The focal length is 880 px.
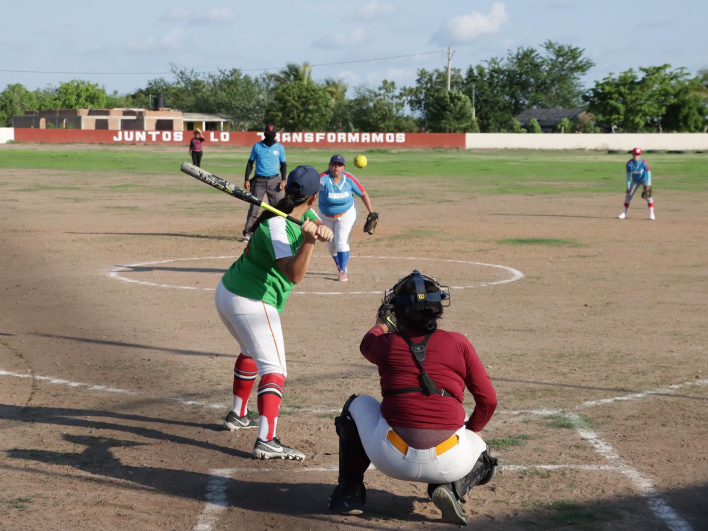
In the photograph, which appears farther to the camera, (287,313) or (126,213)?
(126,213)

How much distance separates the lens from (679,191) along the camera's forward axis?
33399 millimetres

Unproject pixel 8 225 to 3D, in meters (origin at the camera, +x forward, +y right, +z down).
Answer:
(20.96, -8.22, -0.94)

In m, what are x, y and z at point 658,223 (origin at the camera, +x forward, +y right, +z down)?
(22.69, 7.86, -1.09)

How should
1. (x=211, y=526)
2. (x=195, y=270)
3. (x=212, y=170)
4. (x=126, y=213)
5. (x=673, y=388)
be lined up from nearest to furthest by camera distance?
(x=211, y=526) < (x=673, y=388) < (x=195, y=270) < (x=126, y=213) < (x=212, y=170)

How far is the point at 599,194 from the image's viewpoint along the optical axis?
32.3 m

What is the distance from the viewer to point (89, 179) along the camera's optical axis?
36.4 meters

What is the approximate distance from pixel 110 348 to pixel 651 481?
19.3 ft

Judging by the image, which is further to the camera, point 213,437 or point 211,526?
point 213,437

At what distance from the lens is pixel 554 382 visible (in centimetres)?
822

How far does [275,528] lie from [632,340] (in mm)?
5962

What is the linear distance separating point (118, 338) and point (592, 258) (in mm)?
9663

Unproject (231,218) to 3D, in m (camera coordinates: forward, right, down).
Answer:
(23.28, -3.23, -1.25)

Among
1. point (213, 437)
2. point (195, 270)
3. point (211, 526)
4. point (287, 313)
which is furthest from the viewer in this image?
point (195, 270)

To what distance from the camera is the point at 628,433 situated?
6798 mm

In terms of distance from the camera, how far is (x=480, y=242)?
1862 cm

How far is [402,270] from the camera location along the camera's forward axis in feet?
48.7

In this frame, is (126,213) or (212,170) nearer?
(126,213)

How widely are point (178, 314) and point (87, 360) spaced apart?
2.39 m

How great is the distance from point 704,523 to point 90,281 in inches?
419

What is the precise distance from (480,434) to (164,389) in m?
2.98

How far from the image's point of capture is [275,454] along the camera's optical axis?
20.3 ft

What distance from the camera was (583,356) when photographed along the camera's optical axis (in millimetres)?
9188
